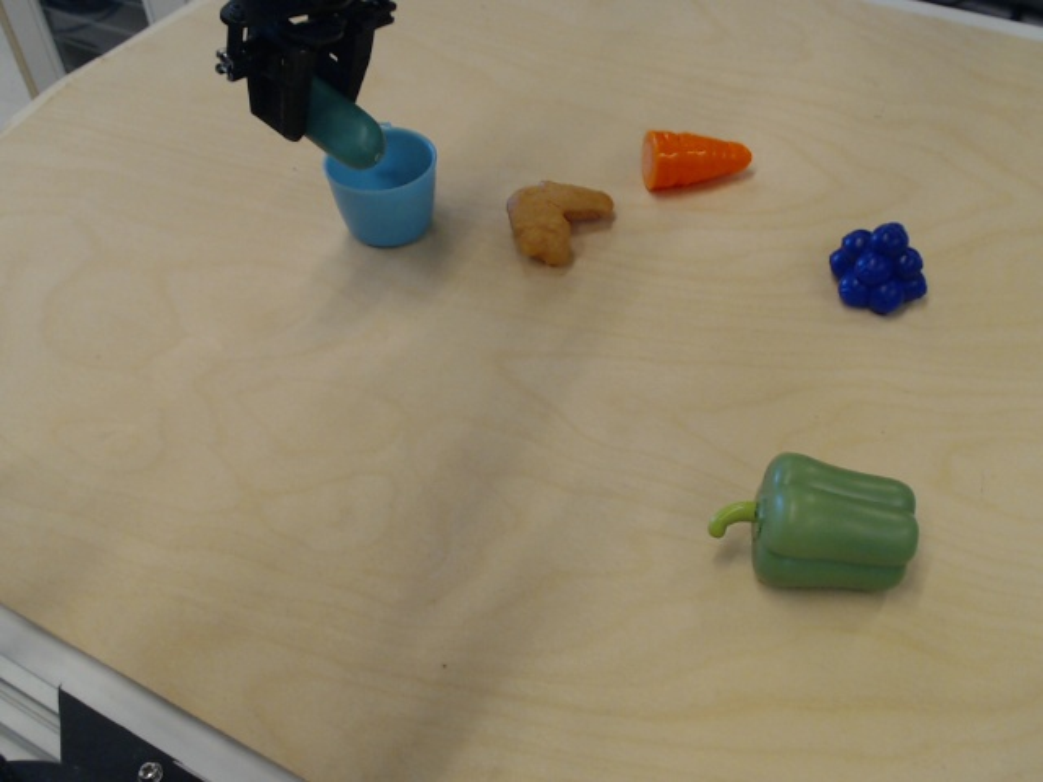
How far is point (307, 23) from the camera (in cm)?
43.5
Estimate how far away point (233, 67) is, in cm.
40.3
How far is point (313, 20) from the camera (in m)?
0.438
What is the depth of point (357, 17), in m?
0.444
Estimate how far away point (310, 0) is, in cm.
41.0
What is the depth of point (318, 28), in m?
0.435
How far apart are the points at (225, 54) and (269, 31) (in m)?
0.022
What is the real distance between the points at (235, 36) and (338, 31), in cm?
6.0
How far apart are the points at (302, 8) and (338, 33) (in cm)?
3.8
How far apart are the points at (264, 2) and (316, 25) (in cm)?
3.7
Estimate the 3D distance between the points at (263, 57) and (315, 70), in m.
0.058
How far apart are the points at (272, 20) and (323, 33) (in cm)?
4.0
